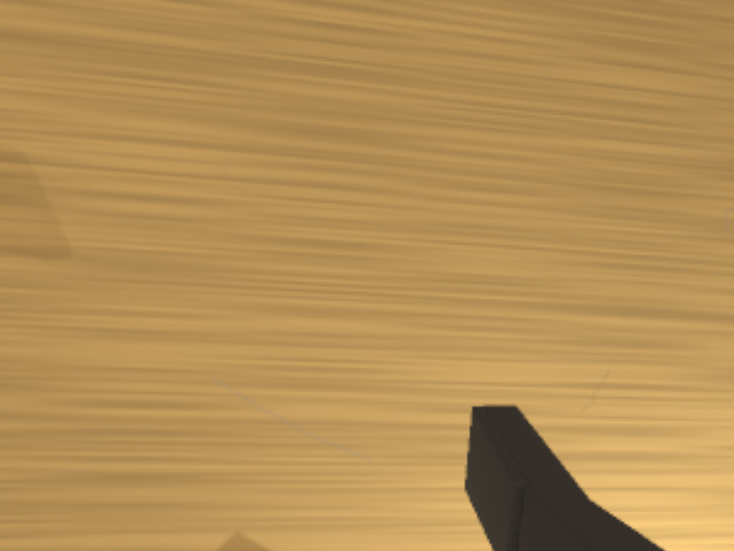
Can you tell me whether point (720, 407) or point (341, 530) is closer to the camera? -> Point (341, 530)
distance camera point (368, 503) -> 22.0 cm
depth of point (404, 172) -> 22.6 cm
